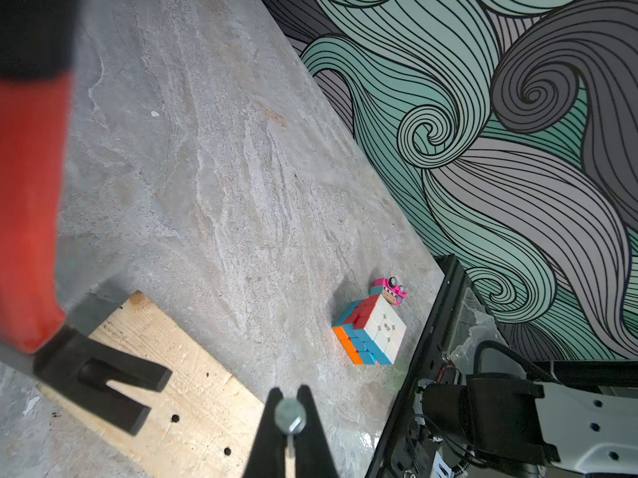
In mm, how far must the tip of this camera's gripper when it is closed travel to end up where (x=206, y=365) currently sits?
146

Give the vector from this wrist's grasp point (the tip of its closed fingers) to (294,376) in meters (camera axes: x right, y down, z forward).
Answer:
(-0.018, 0.092, 0.202)

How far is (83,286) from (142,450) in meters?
0.13

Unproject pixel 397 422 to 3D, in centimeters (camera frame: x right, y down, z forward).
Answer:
(10.1, 22.7, 36.3)

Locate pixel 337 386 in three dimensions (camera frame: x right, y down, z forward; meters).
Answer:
(0.020, 0.167, 0.326)

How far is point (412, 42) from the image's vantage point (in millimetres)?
470

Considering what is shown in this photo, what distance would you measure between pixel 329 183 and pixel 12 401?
403 millimetres

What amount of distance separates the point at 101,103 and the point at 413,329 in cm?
50.0

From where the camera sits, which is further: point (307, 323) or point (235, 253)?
point (307, 323)

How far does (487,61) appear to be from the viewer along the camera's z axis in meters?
0.44

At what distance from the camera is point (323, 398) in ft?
1.01

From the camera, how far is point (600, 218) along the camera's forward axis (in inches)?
18.38

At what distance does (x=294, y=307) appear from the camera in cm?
32.4

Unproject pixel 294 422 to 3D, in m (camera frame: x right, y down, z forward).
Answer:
(-0.007, 0.049, 0.075)

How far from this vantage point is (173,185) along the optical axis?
0.906 ft

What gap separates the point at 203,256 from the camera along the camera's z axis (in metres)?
0.27

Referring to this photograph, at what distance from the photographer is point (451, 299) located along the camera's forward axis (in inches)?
21.26

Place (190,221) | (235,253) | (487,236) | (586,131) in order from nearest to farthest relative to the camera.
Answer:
(190,221), (235,253), (586,131), (487,236)

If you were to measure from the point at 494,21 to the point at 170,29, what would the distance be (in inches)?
17.60

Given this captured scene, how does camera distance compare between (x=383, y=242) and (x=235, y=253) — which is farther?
(x=383, y=242)

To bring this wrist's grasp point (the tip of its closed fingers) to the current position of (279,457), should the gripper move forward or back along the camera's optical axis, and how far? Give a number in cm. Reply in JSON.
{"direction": "back", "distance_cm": 3.0}

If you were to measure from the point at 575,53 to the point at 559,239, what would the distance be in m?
0.26

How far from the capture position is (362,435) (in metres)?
0.33

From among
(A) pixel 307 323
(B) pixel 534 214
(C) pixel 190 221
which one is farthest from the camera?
(B) pixel 534 214

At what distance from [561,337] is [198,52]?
79.8 cm

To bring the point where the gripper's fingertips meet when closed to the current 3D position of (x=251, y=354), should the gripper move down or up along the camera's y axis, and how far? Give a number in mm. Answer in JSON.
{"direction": "down", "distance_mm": 61}
